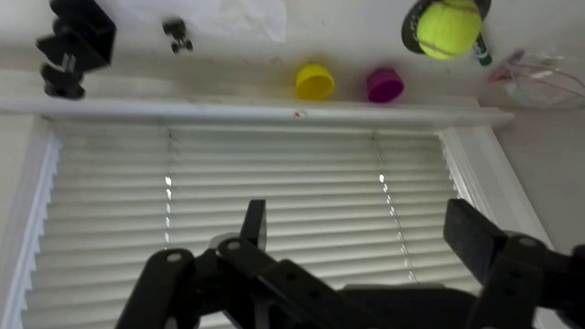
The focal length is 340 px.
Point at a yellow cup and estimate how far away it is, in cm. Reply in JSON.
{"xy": [315, 82], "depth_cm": 51.4}
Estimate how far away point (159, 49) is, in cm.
45.6
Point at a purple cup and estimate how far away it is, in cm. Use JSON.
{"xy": [385, 85], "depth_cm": 54.5}
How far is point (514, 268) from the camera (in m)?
0.09
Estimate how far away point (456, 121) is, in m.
0.57
